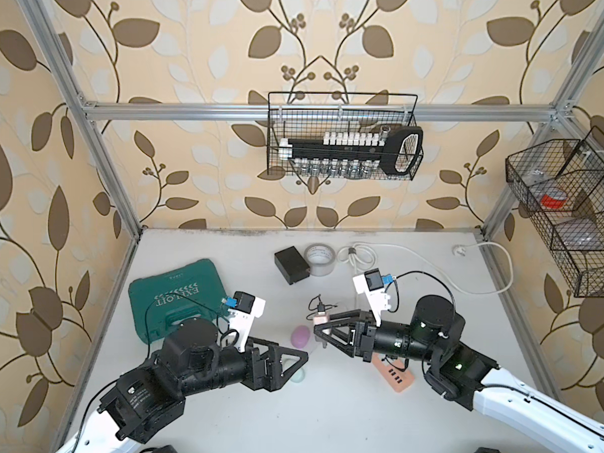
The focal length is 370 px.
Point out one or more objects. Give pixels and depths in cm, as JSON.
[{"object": "red white item in basket", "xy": [551, 202], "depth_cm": 82.1}, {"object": "black white tool set", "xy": [399, 151], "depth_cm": 84.9}]
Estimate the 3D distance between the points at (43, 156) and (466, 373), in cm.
95.3
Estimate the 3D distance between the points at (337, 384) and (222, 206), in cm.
65.2
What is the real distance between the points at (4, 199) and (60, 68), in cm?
34.7
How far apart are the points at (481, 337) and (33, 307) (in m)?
1.078
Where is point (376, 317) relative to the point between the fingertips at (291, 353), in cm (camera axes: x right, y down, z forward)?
13.9, -6.8, -3.7
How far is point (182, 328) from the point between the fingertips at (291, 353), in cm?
22.2
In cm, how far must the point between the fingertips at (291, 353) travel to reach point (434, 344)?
23.4
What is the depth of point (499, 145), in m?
1.022
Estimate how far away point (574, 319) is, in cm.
89.9
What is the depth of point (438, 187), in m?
1.127
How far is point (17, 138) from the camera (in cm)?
74.9
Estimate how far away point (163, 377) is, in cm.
51.2
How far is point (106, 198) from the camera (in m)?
1.115
